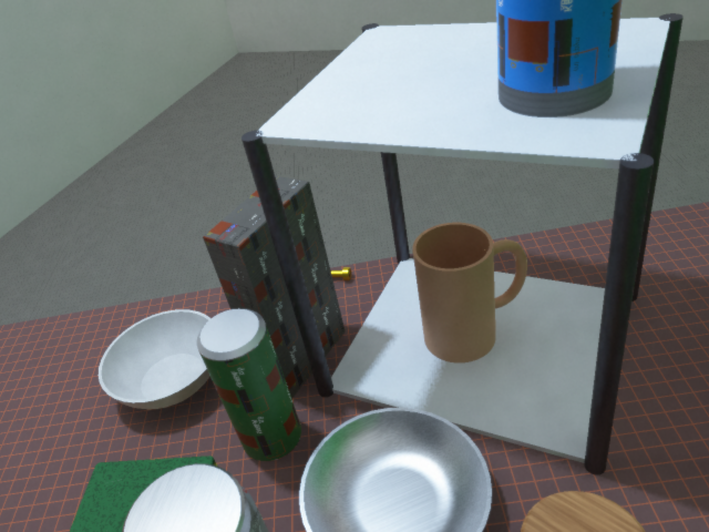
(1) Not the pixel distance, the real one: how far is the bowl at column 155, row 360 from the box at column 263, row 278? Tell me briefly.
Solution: That's roughly 210 mm.
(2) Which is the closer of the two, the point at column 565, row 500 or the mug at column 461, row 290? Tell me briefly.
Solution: The point at column 565, row 500 is nearer the lens.
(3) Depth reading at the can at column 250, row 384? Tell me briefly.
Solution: Its depth is about 454 mm.
